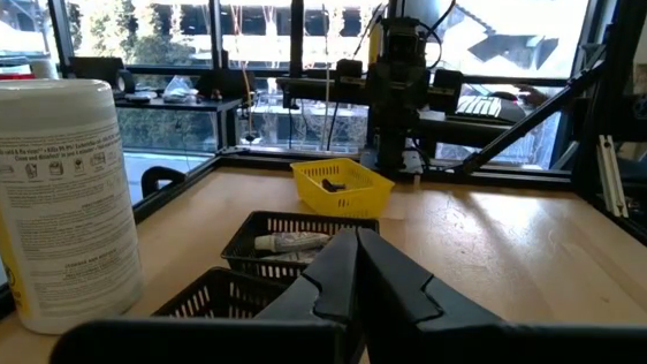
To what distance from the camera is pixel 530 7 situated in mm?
2899

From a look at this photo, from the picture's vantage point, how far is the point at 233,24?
3110 millimetres

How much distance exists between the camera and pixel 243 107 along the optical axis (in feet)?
7.904

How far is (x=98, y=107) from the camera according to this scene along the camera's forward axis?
301 millimetres

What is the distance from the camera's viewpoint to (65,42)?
329.6 centimetres

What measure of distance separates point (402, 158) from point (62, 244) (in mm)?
594

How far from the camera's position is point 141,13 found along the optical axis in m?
3.170

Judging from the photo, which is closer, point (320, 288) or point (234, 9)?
point (320, 288)

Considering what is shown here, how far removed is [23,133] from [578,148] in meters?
0.812

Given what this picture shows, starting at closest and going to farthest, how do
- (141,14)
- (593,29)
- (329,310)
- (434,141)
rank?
(329,310), (434,141), (593,29), (141,14)

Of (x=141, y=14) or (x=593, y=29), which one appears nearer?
(x=593, y=29)

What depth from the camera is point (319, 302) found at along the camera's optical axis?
0.210 feet

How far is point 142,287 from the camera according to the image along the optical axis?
0.386 m

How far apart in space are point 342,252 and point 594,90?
744 millimetres

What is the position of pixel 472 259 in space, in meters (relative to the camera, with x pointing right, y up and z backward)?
(0.187, -0.098, -0.468)

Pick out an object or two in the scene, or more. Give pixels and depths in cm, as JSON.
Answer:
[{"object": "tube", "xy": [294, 242], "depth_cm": 44.0}]

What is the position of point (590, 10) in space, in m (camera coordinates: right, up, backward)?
(2.023, 1.298, -2.822)

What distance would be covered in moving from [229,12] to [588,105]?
119.77 inches
